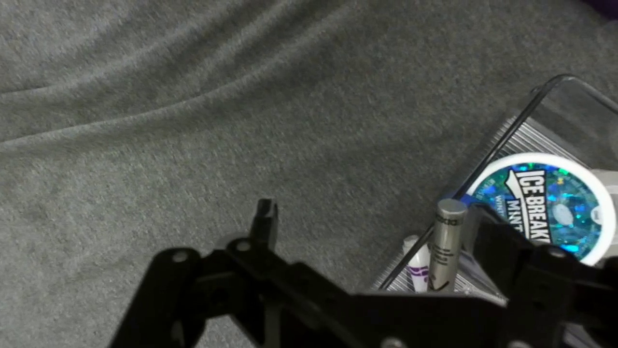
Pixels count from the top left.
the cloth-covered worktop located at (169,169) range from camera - 28.1 centimetres
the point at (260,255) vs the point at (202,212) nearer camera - the point at (260,255)
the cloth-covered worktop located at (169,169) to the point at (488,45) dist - 25.0 centimetres
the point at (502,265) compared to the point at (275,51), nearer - the point at (502,265)
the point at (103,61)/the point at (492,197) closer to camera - the point at (492,197)
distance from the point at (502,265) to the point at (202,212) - 21.7 centimetres
